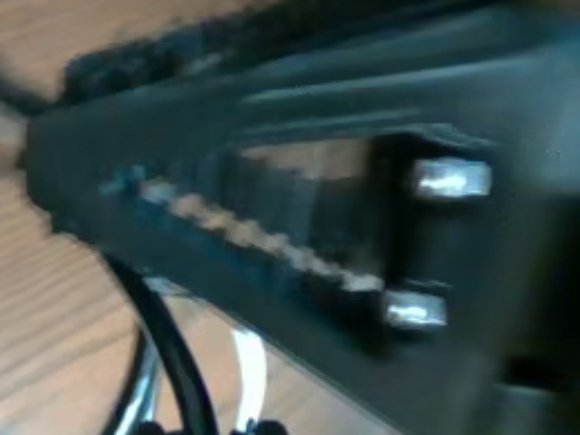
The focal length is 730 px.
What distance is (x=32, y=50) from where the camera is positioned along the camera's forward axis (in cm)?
30.1

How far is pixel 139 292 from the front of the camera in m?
0.119

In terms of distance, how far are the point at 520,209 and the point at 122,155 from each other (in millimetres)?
55

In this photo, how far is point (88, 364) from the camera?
0.325 m

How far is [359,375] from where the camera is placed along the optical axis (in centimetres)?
11.1

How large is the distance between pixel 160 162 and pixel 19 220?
21.4cm

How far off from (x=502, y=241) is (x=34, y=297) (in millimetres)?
250

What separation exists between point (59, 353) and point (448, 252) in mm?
252

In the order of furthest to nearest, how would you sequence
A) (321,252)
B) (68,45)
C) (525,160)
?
(68,45)
(321,252)
(525,160)

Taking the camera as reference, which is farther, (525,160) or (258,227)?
(258,227)

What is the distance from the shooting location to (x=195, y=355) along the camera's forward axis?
0.374 meters

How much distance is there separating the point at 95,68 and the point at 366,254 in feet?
0.201

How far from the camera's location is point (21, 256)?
29.8 centimetres

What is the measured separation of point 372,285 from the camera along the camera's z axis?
0.112 metres

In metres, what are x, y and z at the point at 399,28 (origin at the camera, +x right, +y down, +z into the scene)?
(0.015, -0.026, 0.103)

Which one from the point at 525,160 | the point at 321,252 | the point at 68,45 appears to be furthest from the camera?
the point at 68,45

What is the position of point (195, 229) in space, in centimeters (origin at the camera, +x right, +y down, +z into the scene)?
(-1.5, 0.2, 11.3)

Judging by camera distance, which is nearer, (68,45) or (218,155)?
(218,155)

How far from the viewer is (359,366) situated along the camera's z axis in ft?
0.363

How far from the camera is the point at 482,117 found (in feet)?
0.301

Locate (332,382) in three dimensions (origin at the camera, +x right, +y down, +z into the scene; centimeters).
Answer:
(0.6, 2.5, 11.3)

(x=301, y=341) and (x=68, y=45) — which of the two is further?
(x=68, y=45)
